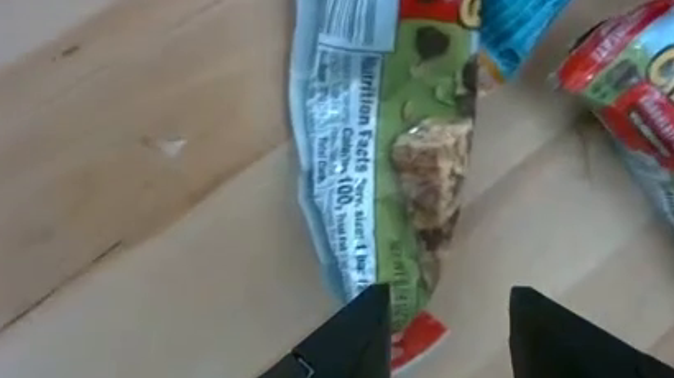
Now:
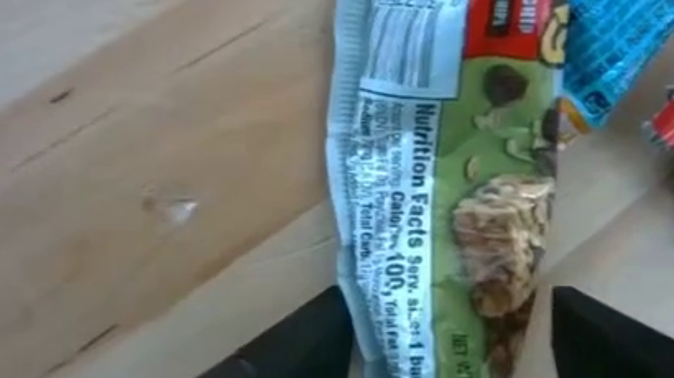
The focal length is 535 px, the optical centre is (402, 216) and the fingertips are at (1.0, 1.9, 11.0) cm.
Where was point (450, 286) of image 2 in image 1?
[389, 203]
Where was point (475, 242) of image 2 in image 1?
[409, 169]
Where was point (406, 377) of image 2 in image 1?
[353, 271]
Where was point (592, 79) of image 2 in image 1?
[505, 38]
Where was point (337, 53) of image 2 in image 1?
[299, 13]
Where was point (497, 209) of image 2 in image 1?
[427, 143]
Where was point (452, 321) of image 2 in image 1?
[390, 229]
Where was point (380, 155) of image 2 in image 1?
[333, 98]
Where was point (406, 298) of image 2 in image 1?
[354, 211]
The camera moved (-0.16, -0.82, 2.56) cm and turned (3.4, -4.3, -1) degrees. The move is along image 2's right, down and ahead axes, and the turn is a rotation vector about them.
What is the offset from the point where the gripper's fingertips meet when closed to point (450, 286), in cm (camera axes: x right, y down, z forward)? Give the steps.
Same point in image 1: (389, 203)
Lens distortion: small
Corrected for the turn = (389, 203) rotated by (-3.4, 4.3, 1) degrees = (429, 235)
Disparity in y = 235 - 286 = -51 px
Pixels from centre = 235 - 216 = 19 px
Depth = (focal length × move down - pixels from centre × move ahead) / disparity = (535 × (-0.82) - 19 × 2.56) / (-51) = (-438.7 - 48.64) / (-51) = -487.34 / (-51) = 9.6 cm
Right of the camera = (x - centre x) × depth / focal length = (450 - 402) × 9.6 / 535 = 0.9 cm
Down from the camera = (y - centre y) × depth / focal length = (286 - 216) × 9.6 / 535 = 1.3 cm
Offset = (right, down, depth) - fingertips = (0.9, 1.3, 9.6) - (1.0, 1.9, 11.0) = (-0.1, -0.6, -1.4) cm
Would the fingertips close on that exact spot? maybe
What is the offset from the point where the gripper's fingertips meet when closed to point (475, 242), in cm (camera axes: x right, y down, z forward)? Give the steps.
Same point in image 1: (409, 169)
Lens distortion: small
Corrected for the turn = (409, 169) rotated by (-3.4, 4.3, 1) degrees = (450, 201)
Disparity in y = 201 - 242 = -41 px
Pixels from centre = 201 - 216 = -15 px
Depth = (focal length × move down - pixels from centre × move ahead) / disparity = (535 × (-0.82) - (-15) × 2.56) / (-41) = (-438.7 - (-38.4)) / (-41) = -400.3 / (-41) = 9.8 cm
Right of the camera = (x - centre x) × depth / focal length = (475 - 402) × 9.8 / 535 = 1.3 cm
Down from the camera = (y - centre y) × depth / focal length = (242 - 216) × 9.8 / 535 = 0.5 cm
Offset = (right, down, depth) - fingertips = (1.3, 0.5, 9.8) - (1.0, 1.9, 11.0) = (0.3, -1.4, -1.2) cm
Would the fingertips close on that exact spot? maybe
